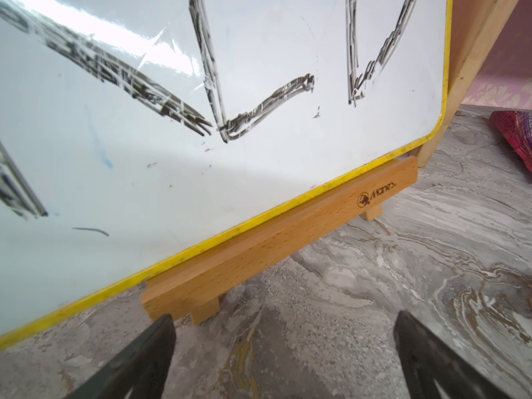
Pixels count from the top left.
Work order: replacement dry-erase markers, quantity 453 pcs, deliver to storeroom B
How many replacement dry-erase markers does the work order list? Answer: The work order lists 453 pcs.
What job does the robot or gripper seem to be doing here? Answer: Possibly writing on or wiping a whiteboard.
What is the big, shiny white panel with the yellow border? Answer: It looks like a whiteboard with black marker strokes on it.
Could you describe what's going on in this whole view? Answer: A glossy board with thick black strokes drawn on it fills the upper left, with a piece of orange-brown wood along its lower edge. Below is a grey and brown marbled surface, and two dark, blurry gripper fingers poke in at the bottom. A bit of red patterned fabric shows at the right edge.
Wrist camera view: which way, up or down, to aim the gripper at the wooden stand seen at (x=280, y=235)? Reply in plain English. Answer: Should be up.
